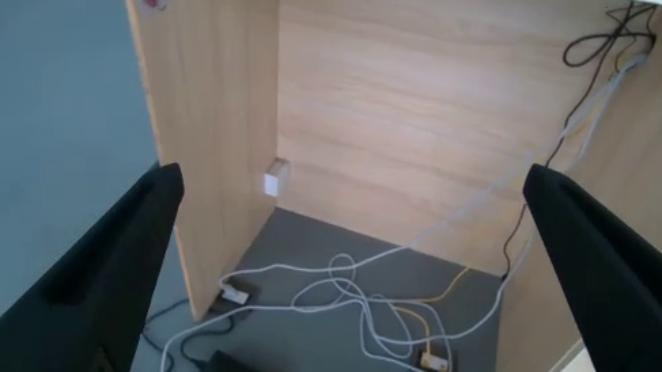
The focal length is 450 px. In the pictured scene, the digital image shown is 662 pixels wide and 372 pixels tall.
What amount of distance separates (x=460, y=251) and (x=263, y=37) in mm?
845

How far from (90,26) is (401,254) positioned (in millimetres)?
2053

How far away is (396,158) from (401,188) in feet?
0.34

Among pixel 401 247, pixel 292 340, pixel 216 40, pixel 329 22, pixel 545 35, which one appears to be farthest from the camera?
pixel 401 247

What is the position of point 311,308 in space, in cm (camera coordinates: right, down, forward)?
(-5.5, 34.8, 125.1)

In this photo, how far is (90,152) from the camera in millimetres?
1723

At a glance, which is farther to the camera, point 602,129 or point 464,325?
point 464,325

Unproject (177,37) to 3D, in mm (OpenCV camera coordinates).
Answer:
(-240, -232, 691)

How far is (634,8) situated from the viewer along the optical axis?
85.3cm

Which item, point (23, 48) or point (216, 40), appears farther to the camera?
point (23, 48)

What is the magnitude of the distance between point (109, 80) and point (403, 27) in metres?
1.56

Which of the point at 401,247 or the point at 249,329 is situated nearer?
the point at 249,329

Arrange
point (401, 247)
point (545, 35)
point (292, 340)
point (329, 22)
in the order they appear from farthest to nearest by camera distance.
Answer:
point (401, 247) > point (292, 340) > point (329, 22) > point (545, 35)

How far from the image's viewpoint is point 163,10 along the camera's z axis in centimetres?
63.3

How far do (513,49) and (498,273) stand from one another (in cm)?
69.5

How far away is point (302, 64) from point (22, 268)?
1.06 metres

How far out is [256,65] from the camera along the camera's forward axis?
3.378ft

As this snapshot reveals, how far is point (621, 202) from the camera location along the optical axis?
77.6 centimetres

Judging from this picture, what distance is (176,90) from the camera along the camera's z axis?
731 millimetres

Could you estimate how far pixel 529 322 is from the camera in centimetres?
103.0

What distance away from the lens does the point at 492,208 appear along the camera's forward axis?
1228 mm

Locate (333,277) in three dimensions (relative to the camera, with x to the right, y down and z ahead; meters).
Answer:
(0.007, 0.273, 1.320)

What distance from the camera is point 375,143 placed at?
1221mm
